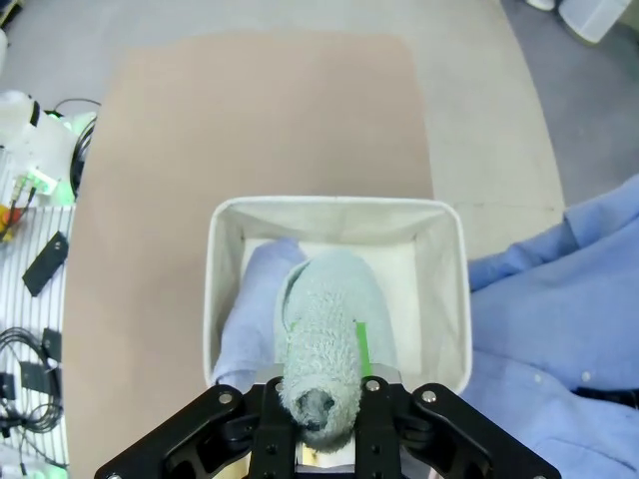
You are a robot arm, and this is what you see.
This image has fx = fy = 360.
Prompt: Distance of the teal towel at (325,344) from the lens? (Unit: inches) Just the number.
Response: 4.3

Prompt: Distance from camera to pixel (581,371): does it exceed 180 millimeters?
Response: yes

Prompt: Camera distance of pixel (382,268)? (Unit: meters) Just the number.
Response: 0.510

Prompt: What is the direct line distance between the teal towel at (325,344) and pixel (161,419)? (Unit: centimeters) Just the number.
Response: 47.2

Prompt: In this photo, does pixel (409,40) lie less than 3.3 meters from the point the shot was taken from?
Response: yes

